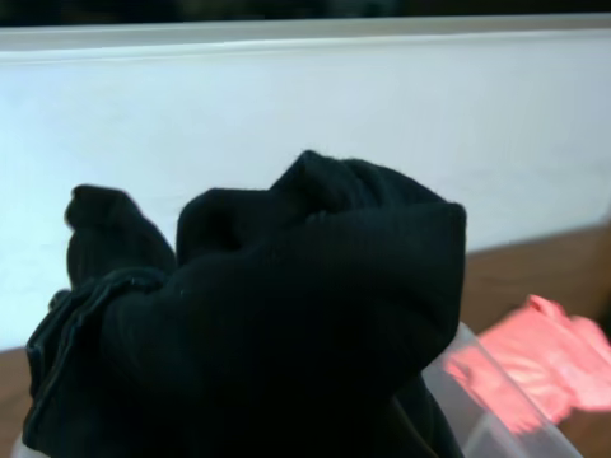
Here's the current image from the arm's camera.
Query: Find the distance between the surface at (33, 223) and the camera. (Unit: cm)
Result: 48.0 centimeters
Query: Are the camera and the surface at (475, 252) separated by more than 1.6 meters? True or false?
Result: false
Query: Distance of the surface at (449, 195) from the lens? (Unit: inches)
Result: 26.4 inches
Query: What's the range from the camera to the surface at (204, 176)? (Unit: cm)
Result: 51.9 centimeters
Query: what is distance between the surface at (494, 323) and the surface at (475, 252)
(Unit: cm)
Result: 18.1 centimeters
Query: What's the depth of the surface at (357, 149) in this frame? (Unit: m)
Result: 0.573 meters
